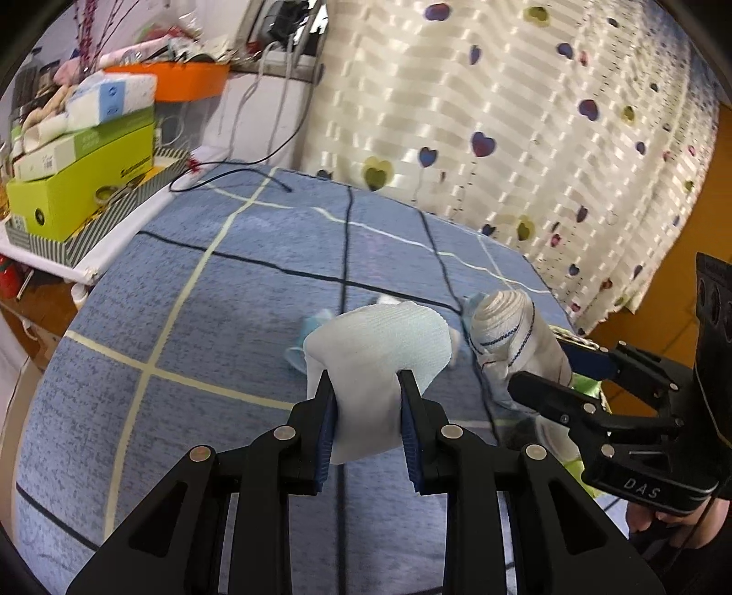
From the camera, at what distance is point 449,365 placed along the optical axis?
290 mm

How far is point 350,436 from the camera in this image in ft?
0.345

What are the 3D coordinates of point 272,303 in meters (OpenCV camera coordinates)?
(-0.091, -0.004, 0.271)

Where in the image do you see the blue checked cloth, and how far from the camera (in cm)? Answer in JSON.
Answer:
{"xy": [220, 321], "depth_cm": 23.4}

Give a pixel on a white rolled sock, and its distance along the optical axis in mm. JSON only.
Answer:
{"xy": [380, 362], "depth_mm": 108}

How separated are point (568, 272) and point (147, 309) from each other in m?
1.196

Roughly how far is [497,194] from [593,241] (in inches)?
19.43

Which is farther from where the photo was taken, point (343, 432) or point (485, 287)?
point (485, 287)

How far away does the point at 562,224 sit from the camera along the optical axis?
712 mm

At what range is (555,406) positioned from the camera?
108 millimetres

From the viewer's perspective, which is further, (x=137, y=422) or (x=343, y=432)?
(x=137, y=422)

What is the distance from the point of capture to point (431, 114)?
0.468 m

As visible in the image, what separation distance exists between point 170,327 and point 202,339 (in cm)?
3.4

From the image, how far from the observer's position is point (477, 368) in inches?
12.17

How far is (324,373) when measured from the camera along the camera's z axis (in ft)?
0.354

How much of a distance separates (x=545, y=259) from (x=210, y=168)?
1.005 metres

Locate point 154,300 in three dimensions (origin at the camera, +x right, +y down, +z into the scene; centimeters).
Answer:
(-20.1, -0.7, 21.6)

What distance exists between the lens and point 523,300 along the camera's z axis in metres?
0.138
